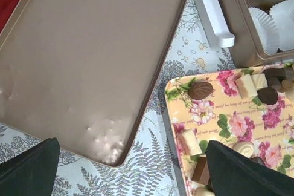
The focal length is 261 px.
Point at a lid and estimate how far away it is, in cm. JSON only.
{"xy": [80, 61], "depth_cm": 35.0}
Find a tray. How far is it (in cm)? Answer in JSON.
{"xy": [237, 127], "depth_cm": 39.4}
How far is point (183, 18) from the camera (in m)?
0.41
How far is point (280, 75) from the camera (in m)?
0.41
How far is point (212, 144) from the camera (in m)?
0.14
